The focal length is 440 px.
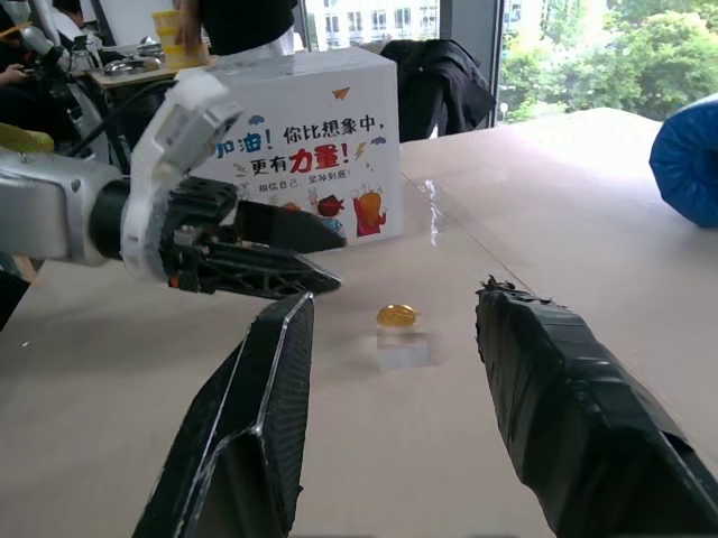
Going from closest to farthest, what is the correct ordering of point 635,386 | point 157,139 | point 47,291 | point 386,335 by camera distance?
point 635,386 < point 157,139 < point 386,335 < point 47,291

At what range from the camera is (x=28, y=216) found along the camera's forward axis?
226mm

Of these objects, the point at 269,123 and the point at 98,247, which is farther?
the point at 269,123

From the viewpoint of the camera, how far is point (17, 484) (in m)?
0.217

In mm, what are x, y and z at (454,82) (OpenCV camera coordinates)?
(208, -380, 896)

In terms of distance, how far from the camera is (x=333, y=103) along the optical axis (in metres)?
0.319

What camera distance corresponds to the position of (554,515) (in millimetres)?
68

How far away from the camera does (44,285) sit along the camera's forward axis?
383mm

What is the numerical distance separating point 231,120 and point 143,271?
8.9 centimetres

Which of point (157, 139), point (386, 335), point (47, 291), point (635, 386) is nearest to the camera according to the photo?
point (635, 386)

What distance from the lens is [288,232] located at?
0.278 meters

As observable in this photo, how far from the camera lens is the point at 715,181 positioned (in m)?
0.339

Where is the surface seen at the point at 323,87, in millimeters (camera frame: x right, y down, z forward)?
(-20, -129, 314)

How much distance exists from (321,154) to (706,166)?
0.293 m

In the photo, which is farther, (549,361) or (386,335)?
(386,335)

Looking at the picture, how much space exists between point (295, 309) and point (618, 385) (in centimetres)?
5.4

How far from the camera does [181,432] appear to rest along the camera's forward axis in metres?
0.062

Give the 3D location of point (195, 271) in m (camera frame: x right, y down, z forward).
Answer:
(-0.078, 0.001, 0.223)

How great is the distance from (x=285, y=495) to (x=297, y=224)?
22.1cm

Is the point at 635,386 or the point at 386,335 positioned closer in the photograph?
the point at 635,386

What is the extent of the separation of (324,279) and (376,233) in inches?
5.71

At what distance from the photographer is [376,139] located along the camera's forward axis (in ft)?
1.096
